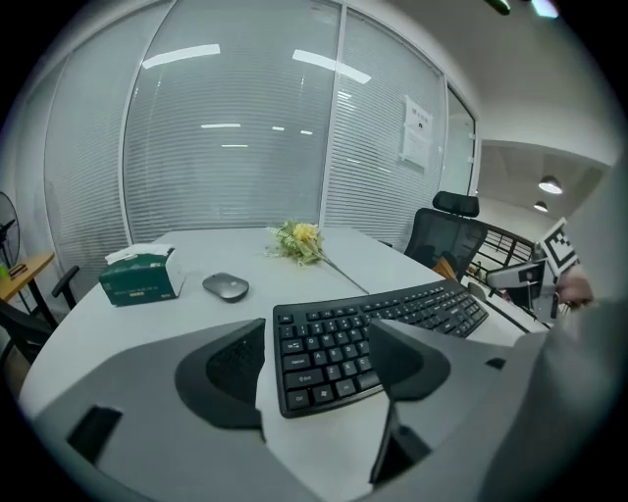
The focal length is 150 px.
What's the camera depth reading for pixel (287, 309)?
=> About 20.7 centimeters.
Please report the distance between the lens and pixel (410, 264).
=> About 44.6 centimeters.
Measure how much further back pixel (307, 312) is relative to pixel (287, 352).
=> About 6.0 centimeters.
How far away does pixel (184, 229) sit from the point where this was shot?
=> About 58.7 centimeters.
Pixel (328, 371) — depth?
=> About 12.7 centimeters.
